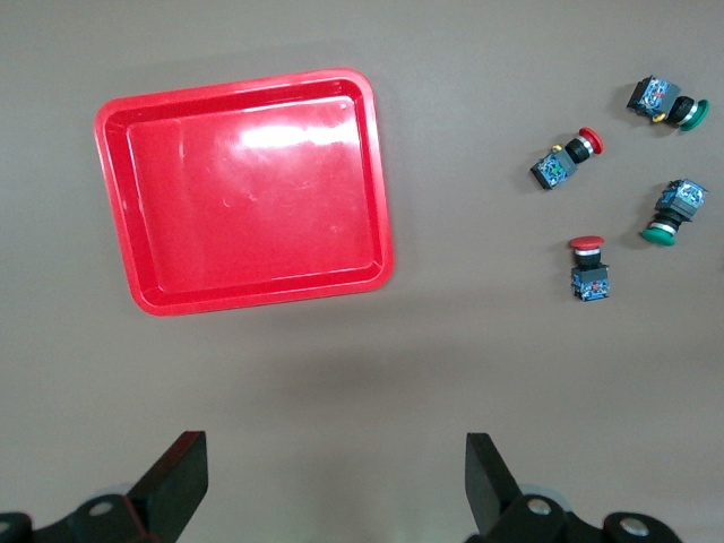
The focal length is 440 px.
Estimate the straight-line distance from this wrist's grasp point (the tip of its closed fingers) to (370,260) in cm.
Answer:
41.5

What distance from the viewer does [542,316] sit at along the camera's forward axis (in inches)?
23.02

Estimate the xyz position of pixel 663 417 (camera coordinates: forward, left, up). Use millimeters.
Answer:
(611, -419, -199)

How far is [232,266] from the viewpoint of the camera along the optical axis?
1.873 ft

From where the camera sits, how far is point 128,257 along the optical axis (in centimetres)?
54.3

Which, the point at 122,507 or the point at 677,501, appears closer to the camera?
the point at 122,507

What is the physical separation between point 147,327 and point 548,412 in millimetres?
561

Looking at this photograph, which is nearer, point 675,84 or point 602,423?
point 675,84

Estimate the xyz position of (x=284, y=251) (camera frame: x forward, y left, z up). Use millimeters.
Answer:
(568, 105, 32)

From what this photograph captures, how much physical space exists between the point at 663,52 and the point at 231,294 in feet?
1.998

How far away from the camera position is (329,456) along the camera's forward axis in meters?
0.620

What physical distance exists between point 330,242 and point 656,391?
495mm

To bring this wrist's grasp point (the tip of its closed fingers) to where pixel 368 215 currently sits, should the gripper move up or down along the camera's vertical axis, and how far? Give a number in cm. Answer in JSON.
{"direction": "up", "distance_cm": 14.0}

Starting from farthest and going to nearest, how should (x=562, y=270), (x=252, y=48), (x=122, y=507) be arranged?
(x=562, y=270)
(x=252, y=48)
(x=122, y=507)

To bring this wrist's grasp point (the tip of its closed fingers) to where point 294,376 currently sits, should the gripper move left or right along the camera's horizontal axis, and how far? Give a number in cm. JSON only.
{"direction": "left", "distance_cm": 8.6}

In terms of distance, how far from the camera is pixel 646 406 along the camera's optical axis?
1.994 feet

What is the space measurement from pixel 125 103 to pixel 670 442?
84.4 cm

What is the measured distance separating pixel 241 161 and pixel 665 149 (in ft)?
1.748

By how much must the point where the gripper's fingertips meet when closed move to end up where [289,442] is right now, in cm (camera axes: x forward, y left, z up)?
(45.2, 9.8, -17.3)

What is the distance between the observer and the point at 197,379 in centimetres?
59.9

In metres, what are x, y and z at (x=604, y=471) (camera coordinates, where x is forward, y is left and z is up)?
(0.625, -0.344, -0.280)

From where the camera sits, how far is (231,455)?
62.0cm

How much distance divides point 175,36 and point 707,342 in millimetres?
792

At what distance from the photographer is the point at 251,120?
53.8 cm

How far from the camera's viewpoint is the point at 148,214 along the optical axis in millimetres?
558

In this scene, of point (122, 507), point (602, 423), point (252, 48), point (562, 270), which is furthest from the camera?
point (602, 423)
